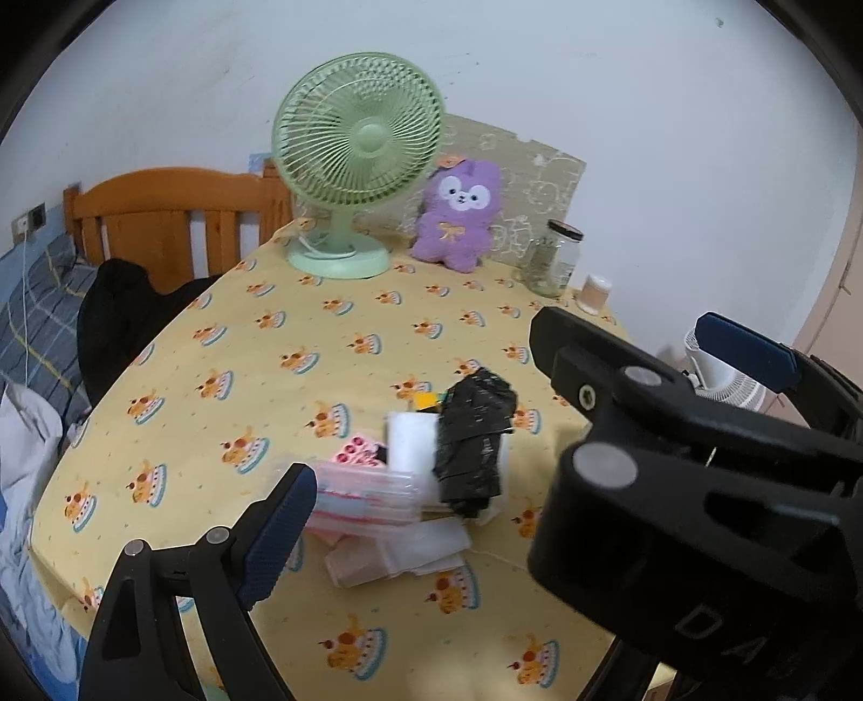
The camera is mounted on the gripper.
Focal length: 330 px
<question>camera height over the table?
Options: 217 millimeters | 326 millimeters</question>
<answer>217 millimeters</answer>
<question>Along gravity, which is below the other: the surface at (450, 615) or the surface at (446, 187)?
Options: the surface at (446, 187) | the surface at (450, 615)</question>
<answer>the surface at (450, 615)</answer>
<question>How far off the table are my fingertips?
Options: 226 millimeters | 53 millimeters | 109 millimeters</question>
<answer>109 millimeters</answer>
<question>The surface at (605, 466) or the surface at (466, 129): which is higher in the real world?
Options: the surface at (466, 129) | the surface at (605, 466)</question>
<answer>the surface at (466, 129)</answer>
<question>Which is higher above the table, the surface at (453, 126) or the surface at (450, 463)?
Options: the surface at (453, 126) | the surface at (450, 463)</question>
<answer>the surface at (453, 126)</answer>
